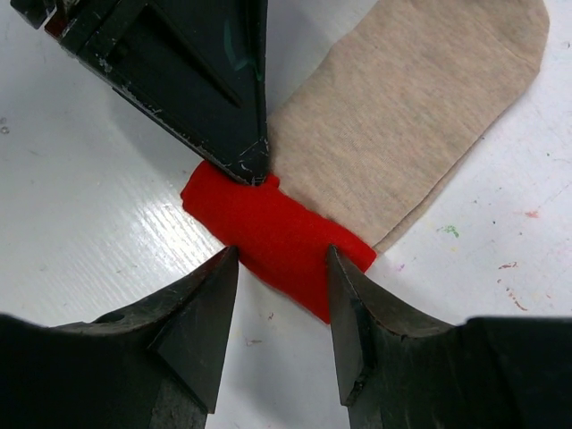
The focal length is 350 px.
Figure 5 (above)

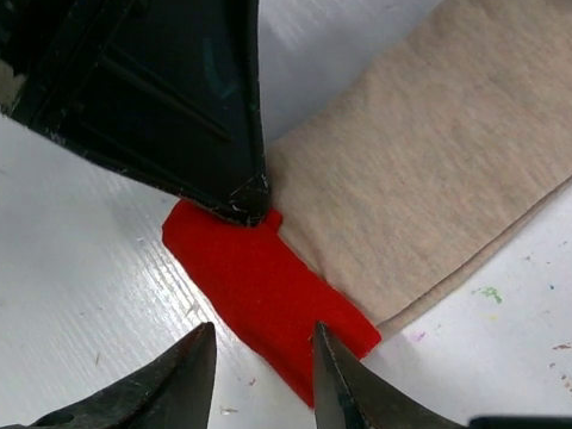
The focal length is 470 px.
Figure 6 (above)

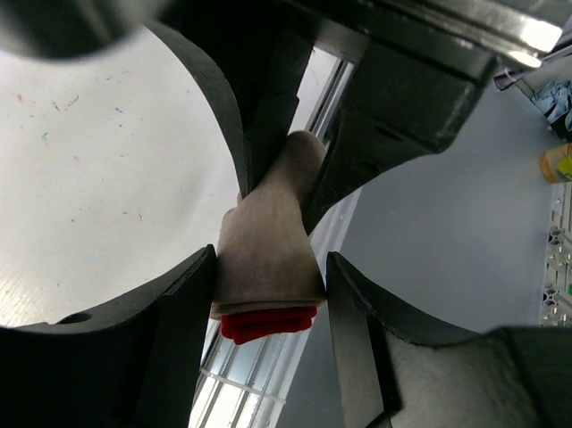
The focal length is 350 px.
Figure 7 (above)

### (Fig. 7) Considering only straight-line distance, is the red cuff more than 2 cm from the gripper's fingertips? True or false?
True.

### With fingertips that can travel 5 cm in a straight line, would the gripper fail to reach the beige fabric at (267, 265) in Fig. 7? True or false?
False.

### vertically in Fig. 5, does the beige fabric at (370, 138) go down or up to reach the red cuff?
down

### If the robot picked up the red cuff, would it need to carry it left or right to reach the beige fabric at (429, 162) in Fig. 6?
right

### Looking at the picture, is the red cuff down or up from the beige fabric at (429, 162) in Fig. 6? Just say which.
down

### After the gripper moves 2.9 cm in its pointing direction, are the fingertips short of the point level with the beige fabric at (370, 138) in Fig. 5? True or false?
True.

